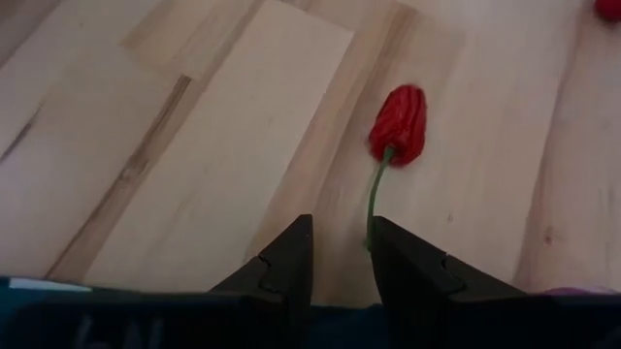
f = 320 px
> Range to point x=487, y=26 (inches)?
6 in
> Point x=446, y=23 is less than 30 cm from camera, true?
yep
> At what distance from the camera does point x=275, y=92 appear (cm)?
13 cm
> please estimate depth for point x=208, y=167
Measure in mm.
115 mm
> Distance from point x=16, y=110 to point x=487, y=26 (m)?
0.20 m
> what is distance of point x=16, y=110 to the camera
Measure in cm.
11 cm
